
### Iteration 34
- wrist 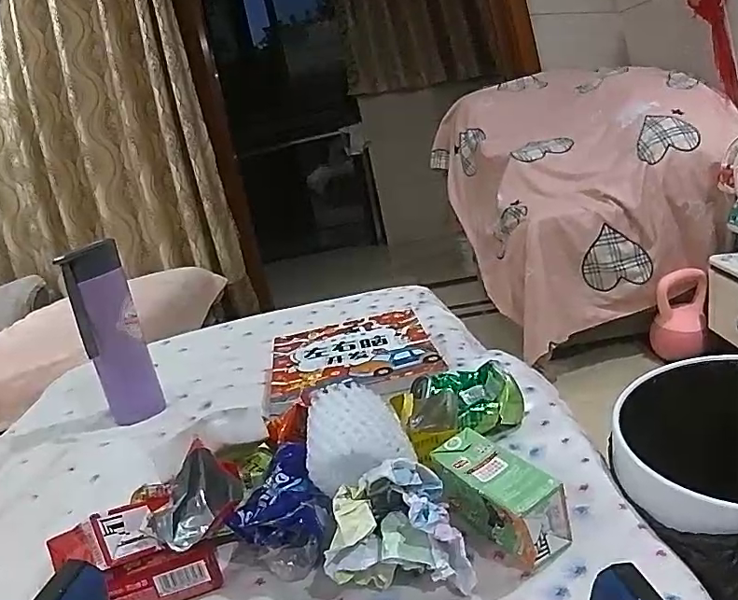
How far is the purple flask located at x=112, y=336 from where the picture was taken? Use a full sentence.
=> Along the camera's viewing axis, the purple flask located at x=112, y=336 is 21.1 inches out.
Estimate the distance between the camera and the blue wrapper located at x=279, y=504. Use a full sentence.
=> The blue wrapper located at x=279, y=504 lies at roughly 12.1 inches from the camera.

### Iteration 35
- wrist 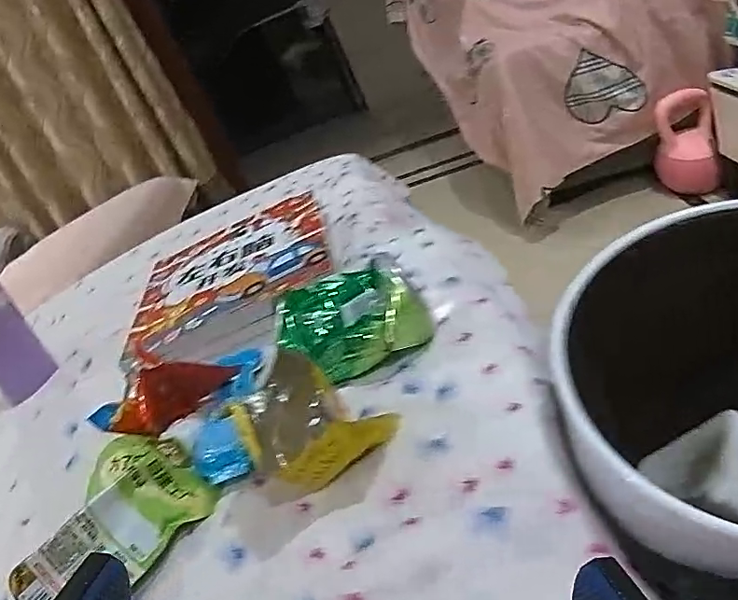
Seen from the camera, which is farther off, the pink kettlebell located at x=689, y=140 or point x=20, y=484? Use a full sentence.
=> Looking at the pink kettlebell located at x=689, y=140 and point x=20, y=484, the one further back is the pink kettlebell located at x=689, y=140.
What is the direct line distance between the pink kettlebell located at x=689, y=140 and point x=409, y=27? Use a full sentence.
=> Between the pink kettlebell located at x=689, y=140 and point x=409, y=27, the distance is 42.7 inches.
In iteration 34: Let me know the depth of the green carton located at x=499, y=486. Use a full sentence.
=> The picture puts the green carton located at x=499, y=486 at a depth of 11.3 inches.
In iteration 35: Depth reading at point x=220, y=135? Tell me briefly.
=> Point x=220, y=135 sits 93.4 inches from the camera.
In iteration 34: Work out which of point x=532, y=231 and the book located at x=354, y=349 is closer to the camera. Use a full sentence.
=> Of point x=532, y=231 and the book located at x=354, y=349, the camera is closer to the book located at x=354, y=349.
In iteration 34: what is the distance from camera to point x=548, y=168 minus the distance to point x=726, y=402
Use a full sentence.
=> Taking point x=726, y=402 as the reference, point x=548, y=168 is farther away by 49.7 inches.
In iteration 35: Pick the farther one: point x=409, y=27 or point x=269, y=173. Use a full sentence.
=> Ranking point x=409, y=27 and point x=269, y=173 by depth, the farther comes out as point x=269, y=173.
